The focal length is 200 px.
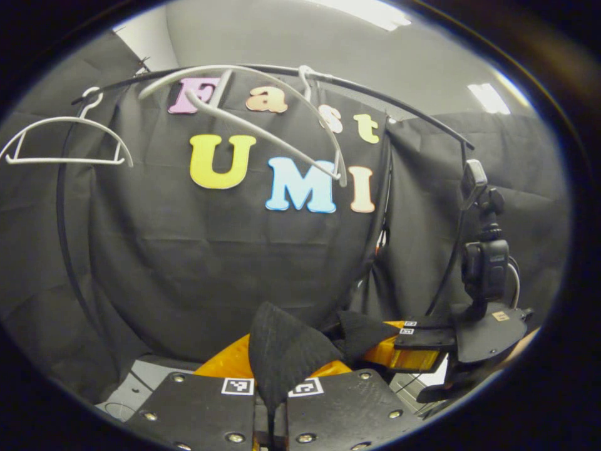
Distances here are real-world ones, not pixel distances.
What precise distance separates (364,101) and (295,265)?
1.40 metres

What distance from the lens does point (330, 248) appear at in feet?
3.37

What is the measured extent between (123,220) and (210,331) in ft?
2.48

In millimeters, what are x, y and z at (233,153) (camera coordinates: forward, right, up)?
(883, -318, 403)

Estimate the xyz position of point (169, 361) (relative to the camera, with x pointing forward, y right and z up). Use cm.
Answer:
(75.0, -75.6, -96.7)

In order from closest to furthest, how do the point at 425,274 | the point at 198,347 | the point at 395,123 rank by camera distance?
the point at 198,347 → the point at 425,274 → the point at 395,123

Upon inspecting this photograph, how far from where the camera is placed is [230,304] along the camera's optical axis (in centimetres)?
83.2

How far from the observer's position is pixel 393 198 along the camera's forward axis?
1124 mm

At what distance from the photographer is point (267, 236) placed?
904 mm

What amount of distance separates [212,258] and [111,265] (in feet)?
1.71

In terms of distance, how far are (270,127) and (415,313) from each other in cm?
146.6

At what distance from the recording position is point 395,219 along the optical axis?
1.10 metres

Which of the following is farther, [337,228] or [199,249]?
[337,228]

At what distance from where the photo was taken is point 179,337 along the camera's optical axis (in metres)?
0.76

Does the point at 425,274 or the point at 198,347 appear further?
the point at 425,274

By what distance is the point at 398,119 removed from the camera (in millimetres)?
1216

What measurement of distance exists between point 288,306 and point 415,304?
2.444 ft

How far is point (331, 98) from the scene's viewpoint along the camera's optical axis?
3.615ft

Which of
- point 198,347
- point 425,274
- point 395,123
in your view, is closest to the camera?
point 198,347

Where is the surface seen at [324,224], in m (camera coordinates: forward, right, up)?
(1.011, 0.123, 0.006)

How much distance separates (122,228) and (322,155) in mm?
1108

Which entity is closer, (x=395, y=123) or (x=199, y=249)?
(x=199, y=249)

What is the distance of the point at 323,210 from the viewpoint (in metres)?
1.02
